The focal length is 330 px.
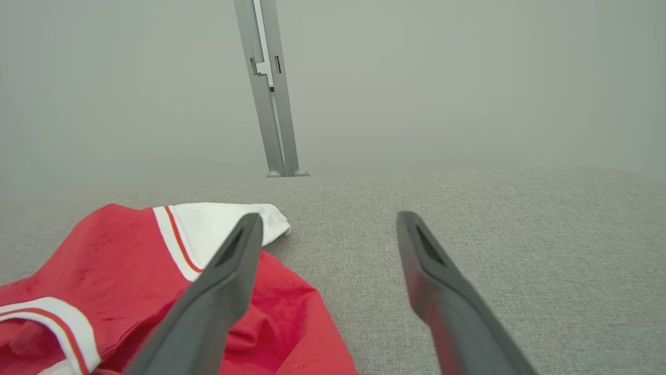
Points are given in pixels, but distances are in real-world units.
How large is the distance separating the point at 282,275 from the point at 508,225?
227mm

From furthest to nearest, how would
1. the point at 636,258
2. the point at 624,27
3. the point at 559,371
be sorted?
the point at 624,27 → the point at 636,258 → the point at 559,371

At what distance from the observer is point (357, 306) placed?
252 mm

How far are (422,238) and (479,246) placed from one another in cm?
23.7

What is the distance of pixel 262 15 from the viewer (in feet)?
2.19

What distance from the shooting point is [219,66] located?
71.5cm

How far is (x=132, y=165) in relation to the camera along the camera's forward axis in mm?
842

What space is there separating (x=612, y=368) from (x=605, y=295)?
66 millimetres

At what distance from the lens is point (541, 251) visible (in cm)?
29.4

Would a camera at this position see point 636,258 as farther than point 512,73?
No

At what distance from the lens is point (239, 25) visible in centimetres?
67.7

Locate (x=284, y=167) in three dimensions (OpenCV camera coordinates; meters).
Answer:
(-0.119, -0.047, 0.819)

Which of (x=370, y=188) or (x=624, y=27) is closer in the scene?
(x=370, y=188)

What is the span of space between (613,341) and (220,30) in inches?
29.64

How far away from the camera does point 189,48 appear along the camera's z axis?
0.70 meters

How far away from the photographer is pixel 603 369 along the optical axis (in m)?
0.20

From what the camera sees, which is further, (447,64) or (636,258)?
(447,64)

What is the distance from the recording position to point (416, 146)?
76.7cm

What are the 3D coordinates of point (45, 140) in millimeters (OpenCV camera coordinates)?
(-751, -123, 825)

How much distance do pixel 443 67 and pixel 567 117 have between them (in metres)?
0.28

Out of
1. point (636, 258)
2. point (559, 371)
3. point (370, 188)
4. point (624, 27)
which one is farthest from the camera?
point (624, 27)

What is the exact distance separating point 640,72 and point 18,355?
0.99m

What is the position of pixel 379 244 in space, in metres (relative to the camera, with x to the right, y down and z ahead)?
(0.043, 0.054, 0.316)
